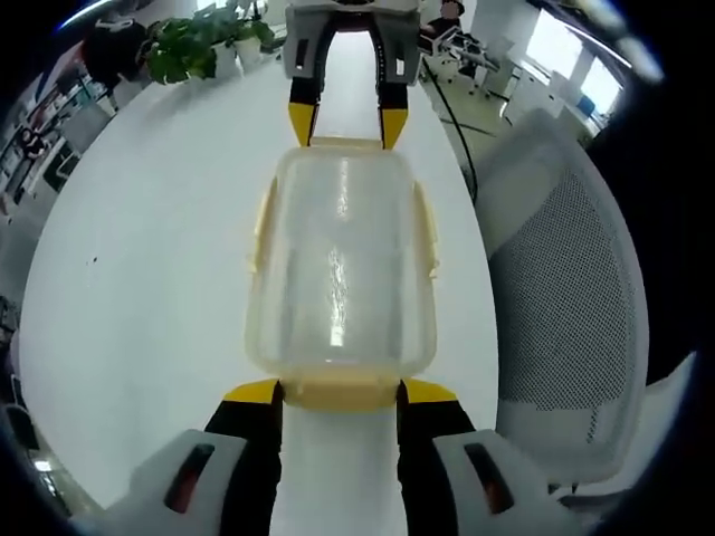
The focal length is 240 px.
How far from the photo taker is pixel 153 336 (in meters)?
0.192

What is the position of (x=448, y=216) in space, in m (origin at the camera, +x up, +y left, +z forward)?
(0.068, -0.124, 0.275)

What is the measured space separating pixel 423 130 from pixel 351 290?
327 millimetres

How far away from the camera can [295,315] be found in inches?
7.54

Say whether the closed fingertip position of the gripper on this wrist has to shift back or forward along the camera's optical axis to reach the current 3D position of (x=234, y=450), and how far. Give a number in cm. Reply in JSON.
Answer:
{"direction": "back", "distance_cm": 7.3}

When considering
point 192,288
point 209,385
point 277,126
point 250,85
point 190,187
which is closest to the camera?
point 209,385

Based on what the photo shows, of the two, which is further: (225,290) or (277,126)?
(277,126)

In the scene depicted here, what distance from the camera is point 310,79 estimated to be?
5.31 inches

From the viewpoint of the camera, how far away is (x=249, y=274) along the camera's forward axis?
0.228m

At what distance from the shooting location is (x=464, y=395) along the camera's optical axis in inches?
7.57

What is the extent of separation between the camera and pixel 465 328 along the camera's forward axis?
0.720 ft

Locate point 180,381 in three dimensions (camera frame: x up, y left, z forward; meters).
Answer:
(-0.115, 0.176, 0.179)

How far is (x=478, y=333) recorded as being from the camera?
0.715ft

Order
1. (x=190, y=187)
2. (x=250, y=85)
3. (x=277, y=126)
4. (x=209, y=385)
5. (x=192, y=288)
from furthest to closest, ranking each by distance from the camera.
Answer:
(x=250, y=85)
(x=277, y=126)
(x=190, y=187)
(x=192, y=288)
(x=209, y=385)

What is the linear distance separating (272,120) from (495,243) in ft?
1.349

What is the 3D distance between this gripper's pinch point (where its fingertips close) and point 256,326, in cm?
10.2

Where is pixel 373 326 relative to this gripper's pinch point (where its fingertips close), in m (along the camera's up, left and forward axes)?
(0.004, -0.022, 0.068)

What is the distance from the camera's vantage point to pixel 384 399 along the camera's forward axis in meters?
0.111

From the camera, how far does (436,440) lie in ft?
0.198

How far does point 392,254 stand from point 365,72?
1.780 ft

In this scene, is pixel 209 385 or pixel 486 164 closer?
pixel 209 385

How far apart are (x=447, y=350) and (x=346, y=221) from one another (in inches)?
6.31

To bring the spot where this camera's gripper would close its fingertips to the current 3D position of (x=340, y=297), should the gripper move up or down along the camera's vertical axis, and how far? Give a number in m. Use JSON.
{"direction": "up", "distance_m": 0.027}

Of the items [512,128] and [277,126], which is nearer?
[512,128]

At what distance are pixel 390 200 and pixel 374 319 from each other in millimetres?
122

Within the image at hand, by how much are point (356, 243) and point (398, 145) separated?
20.7cm

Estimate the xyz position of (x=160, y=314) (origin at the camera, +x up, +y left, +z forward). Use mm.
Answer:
(-50, 216, 203)
